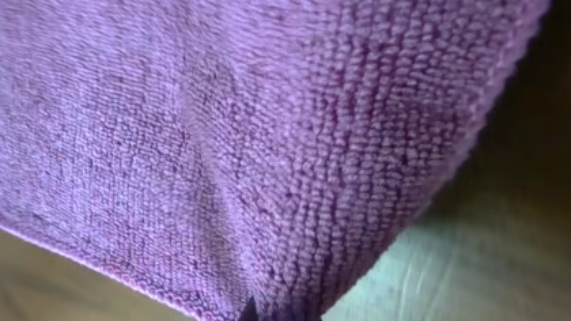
1. If I'm looking through this camera, how far away is the surface at <365, 19> (cm)?
8.5cm
2. the depth at the surface at <52, 196> (cm)?
15.9cm
3. Would you say the surface at <462, 286> is behind the surface at <162, 210>, depth-wise, from the camera's view?
Nope
4. What's the distance from my viewpoint to the surface at <405, 121> (cm)?
8.8cm
5. The surface at <256, 12> — depth (cm)?
9.6cm
6. Tell me the distance from the viewpoint to the surface at <539, 293>. In cm, please.
9.3cm
7. Distance between the surface at <52, 196> and the surface at <256, 12> please
In cm, please.
11.1cm
